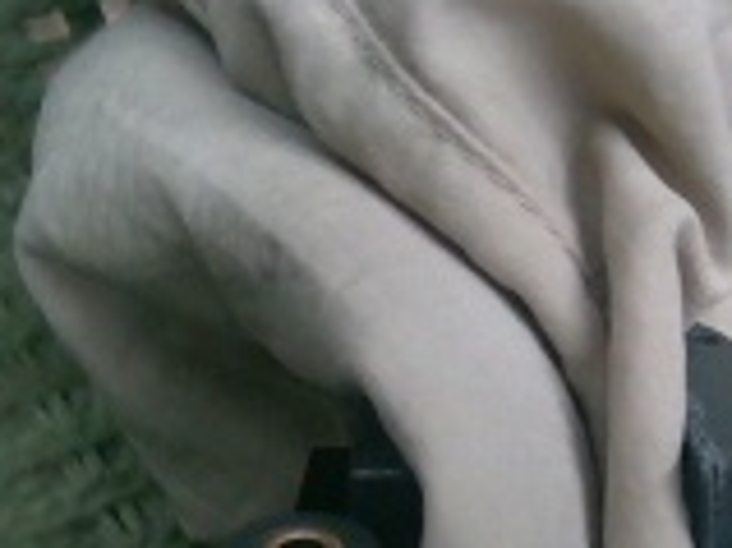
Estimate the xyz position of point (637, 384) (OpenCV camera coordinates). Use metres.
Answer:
(0.023, 0.009, 0.083)

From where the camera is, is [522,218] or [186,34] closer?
[522,218]

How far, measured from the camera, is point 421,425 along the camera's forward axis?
0.08m

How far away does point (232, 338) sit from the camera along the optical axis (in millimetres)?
99

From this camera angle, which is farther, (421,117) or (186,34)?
(186,34)

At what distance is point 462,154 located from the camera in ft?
0.29

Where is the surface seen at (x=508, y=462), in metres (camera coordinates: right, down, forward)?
(0.012, 0.015, 0.079)

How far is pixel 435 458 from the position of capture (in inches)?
3.09

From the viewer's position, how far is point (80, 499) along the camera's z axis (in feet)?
0.48

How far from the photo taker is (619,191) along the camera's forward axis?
0.09 metres

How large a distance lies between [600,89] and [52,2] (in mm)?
93

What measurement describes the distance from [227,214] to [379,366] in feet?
0.07

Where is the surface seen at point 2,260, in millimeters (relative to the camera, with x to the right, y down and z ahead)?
(-59, -2, 170)

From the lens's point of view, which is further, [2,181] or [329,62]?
[2,181]

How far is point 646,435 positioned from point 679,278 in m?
0.02

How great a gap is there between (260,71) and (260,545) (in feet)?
0.15

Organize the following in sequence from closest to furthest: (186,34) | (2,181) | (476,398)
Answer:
1. (476,398)
2. (186,34)
3. (2,181)

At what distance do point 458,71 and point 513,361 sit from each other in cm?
2.6

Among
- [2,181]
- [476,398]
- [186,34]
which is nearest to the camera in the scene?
[476,398]

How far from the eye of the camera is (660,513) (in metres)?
0.08

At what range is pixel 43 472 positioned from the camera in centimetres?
14.9

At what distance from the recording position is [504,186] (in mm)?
88

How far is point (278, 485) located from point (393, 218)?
37mm
